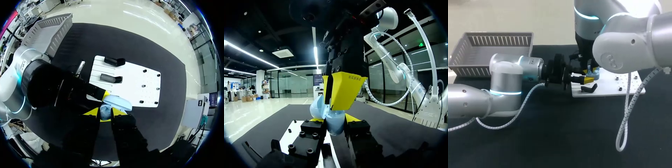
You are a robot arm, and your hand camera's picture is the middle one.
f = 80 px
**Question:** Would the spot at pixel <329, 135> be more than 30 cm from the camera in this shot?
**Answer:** No

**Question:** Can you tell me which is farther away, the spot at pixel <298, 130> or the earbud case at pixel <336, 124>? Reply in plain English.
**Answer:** The spot at pixel <298, 130>, I'd say.

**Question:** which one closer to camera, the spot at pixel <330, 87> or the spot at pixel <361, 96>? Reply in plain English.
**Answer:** Going with the spot at pixel <330, 87>.

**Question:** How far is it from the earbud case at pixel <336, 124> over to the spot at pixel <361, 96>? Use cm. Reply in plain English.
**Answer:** Best guess: 282 cm.

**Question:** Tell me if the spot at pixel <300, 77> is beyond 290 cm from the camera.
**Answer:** Yes

